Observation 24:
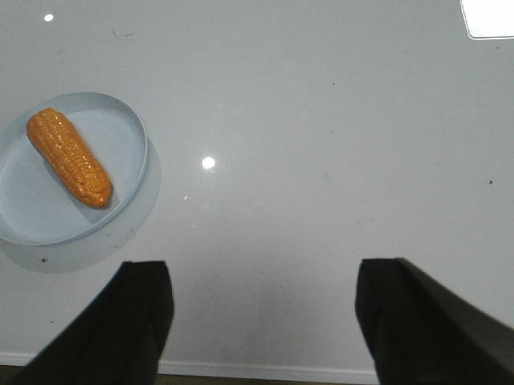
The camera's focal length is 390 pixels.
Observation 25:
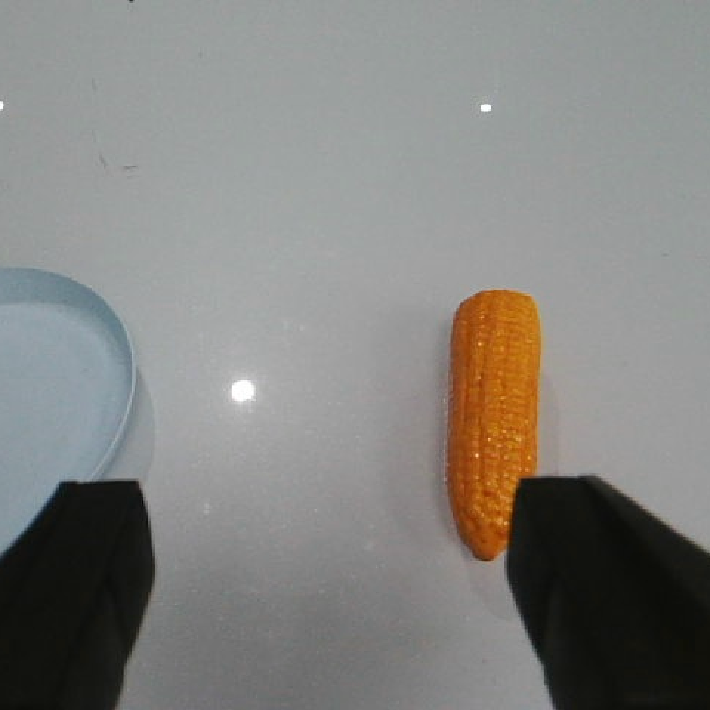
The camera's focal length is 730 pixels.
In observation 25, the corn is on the right.
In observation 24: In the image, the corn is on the left.
